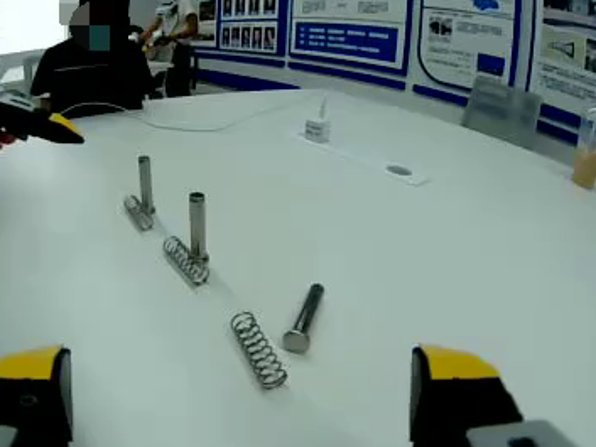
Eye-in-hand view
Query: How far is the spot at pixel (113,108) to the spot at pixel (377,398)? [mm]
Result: 809 millimeters.
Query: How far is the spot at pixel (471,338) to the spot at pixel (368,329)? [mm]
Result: 79 millimeters.
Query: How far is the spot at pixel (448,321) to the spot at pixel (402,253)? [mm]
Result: 90 millimeters.
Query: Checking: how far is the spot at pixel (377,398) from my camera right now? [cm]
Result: 18 centimeters.
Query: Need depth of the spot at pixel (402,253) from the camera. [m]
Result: 0.32 meters.
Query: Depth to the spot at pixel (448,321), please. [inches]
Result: 10 inches.
